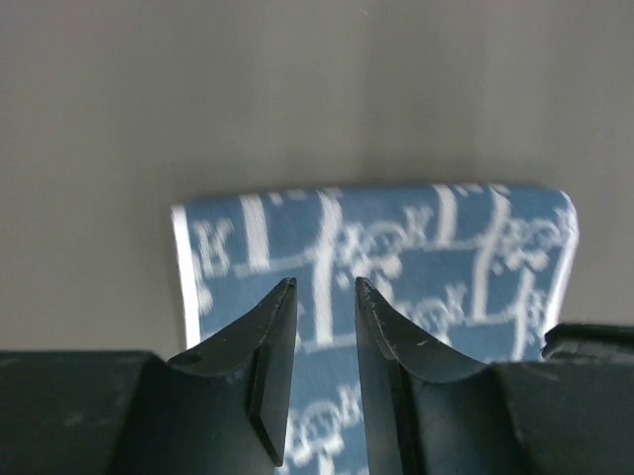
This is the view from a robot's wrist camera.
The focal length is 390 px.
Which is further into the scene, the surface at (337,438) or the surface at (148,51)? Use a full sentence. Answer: Between the surface at (337,438) and the surface at (148,51), the object deeper in the scene is the surface at (337,438).
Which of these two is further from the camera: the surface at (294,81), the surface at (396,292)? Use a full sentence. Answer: In terms of distance to the camera, between the surface at (294,81) and the surface at (396,292) the larger belongs to the surface at (396,292).
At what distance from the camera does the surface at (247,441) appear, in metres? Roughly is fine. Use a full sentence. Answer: The camera is separated from the surface at (247,441) by 0.07 meters.
